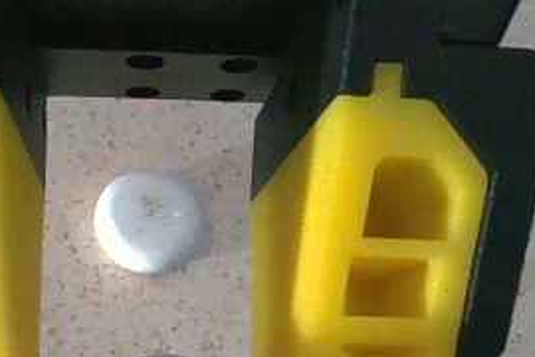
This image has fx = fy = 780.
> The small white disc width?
Best guess: 5.2 cm.
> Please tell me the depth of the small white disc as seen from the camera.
I'd estimate 35.4 cm.
